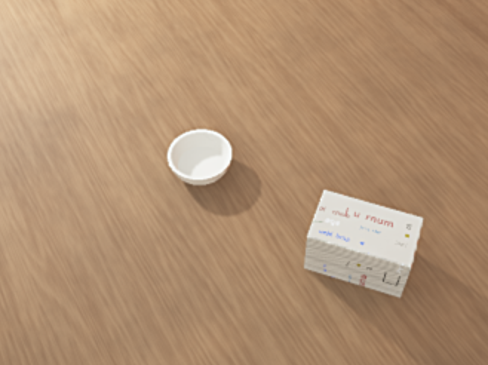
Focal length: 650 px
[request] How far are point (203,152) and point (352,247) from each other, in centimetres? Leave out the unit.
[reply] 17.3
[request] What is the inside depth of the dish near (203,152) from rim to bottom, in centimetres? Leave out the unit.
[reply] 1.4
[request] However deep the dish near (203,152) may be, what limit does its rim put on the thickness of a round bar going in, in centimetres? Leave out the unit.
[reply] 4.9
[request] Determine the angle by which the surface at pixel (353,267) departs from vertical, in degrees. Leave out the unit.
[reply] 0
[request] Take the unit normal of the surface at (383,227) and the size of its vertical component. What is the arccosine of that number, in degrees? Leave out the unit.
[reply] 0
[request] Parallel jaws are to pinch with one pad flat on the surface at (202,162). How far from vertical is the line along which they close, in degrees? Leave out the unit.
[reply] 0
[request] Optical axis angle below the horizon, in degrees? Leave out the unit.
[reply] 54
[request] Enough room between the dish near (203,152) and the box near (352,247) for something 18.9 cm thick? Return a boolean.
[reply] false
